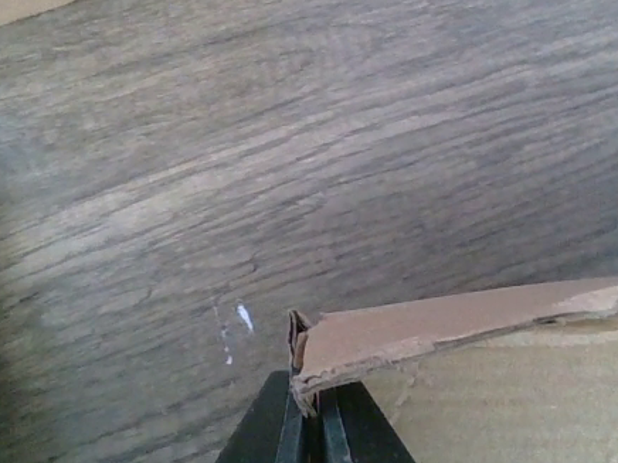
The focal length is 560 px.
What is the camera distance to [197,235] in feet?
0.78

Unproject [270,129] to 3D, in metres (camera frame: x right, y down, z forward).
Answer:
(-0.018, -0.047, 0.255)

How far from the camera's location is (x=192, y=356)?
220 millimetres

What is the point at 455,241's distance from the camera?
0.23 m

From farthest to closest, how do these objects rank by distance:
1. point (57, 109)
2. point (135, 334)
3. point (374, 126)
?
1. point (57, 109)
2. point (374, 126)
3. point (135, 334)

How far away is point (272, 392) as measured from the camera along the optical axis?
0.08 metres

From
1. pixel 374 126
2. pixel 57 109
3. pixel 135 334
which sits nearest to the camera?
pixel 135 334

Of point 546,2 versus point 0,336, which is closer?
point 0,336

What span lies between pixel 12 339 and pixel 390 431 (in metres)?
0.21

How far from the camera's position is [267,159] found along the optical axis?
249mm

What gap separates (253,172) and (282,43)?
0.07m

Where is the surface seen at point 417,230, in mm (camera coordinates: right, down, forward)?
(45, -1, 229)

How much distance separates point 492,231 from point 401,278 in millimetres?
42

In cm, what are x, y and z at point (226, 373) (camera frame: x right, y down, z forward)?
(-3.2, 5.4, 21.6)

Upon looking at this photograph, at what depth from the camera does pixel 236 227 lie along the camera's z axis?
0.782 ft

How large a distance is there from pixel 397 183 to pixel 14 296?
170 mm

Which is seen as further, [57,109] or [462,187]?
[57,109]

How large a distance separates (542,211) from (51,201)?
0.705ft

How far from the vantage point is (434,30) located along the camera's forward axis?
0.871 feet

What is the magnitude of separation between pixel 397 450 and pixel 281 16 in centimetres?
25.4

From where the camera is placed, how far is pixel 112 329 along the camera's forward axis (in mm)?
227

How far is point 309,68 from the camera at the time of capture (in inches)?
10.44

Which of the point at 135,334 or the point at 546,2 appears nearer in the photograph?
the point at 135,334
